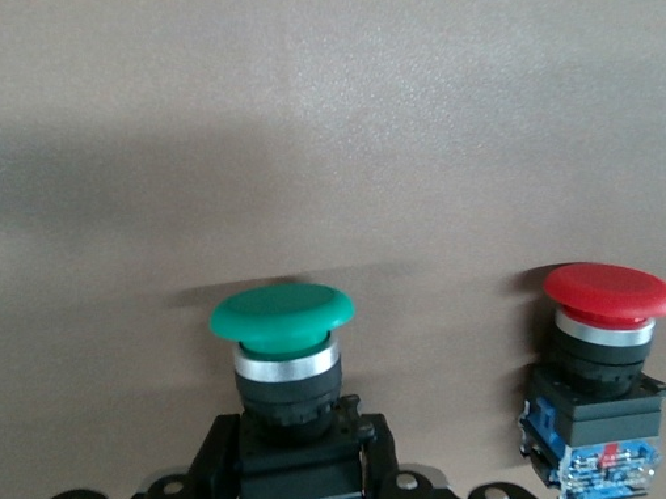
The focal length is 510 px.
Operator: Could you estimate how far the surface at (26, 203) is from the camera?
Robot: About 14.5 cm from the camera.
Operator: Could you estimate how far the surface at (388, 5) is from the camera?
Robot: About 14.7 cm from the camera.
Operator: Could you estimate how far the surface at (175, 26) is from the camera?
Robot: About 14.0 cm from the camera.
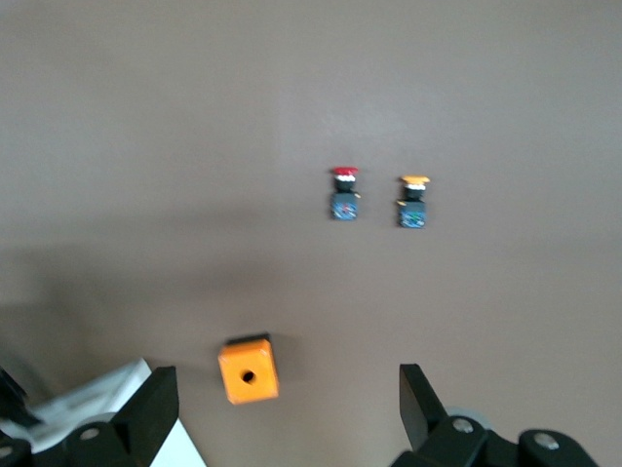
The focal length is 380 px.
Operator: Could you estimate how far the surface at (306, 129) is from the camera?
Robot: About 56.2 cm from the camera.
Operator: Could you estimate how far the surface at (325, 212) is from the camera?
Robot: About 58.6 cm from the camera.
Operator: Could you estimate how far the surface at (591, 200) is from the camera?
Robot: About 59.5 cm from the camera.
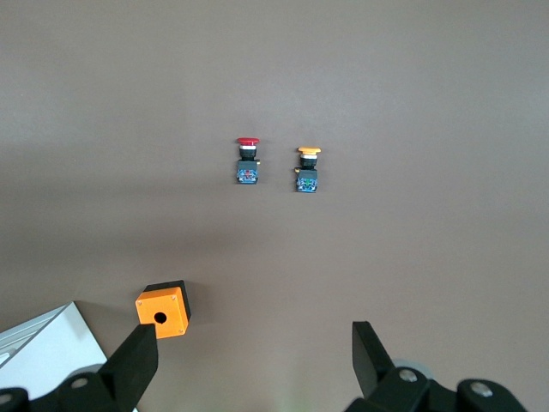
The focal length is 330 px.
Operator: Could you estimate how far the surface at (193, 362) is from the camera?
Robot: About 66.4 cm from the camera.
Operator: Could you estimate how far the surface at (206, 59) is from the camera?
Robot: About 55.2 cm from the camera.
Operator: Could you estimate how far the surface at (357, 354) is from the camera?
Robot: About 14.4 cm from the camera.
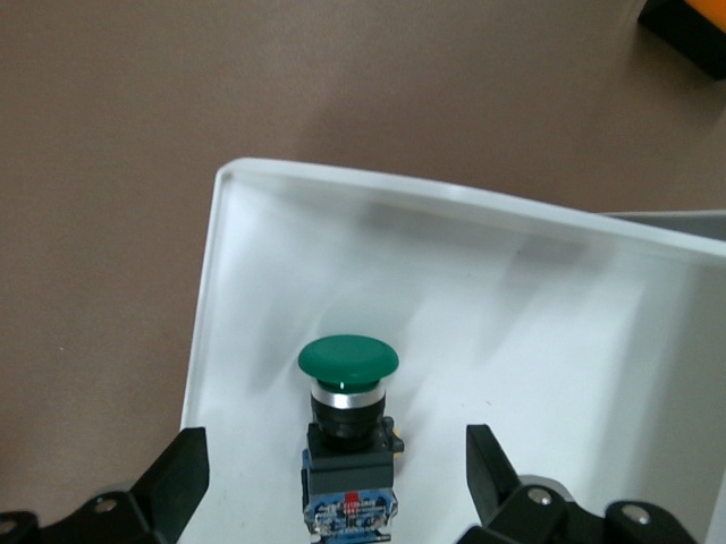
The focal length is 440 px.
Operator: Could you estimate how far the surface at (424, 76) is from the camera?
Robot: About 25.7 cm from the camera.
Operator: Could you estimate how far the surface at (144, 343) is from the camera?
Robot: About 25.3 cm from the camera.
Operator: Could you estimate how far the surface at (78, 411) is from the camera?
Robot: About 25.2 cm from the camera.
